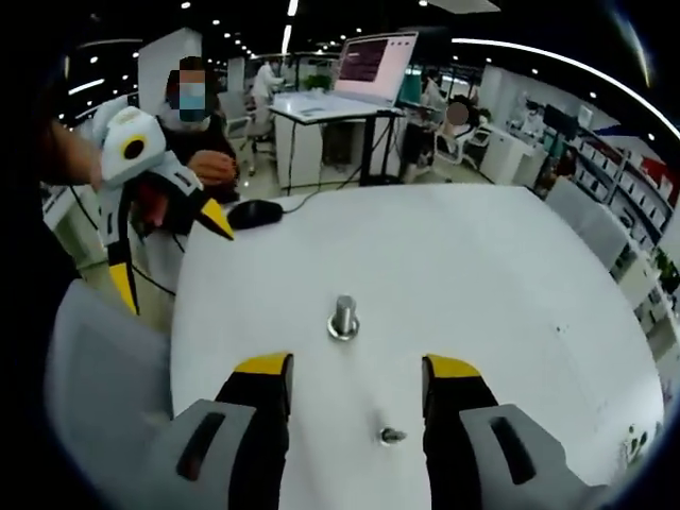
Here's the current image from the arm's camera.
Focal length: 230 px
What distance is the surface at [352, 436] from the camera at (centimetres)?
The surface at [352, 436] sits 17.5 centimetres from the camera.
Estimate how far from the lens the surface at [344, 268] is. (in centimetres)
Along the camera's viewing axis, the surface at [344, 268] is 33.5 centimetres out.
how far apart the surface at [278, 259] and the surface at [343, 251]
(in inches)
Measured point to point, the surface at [278, 259] and the surface at [343, 251] are 4.1 inches apart.
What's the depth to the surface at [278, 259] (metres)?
The surface at [278, 259] sits 0.338 metres from the camera.
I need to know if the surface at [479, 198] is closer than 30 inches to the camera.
Yes.
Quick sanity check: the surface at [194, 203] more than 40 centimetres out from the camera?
No.
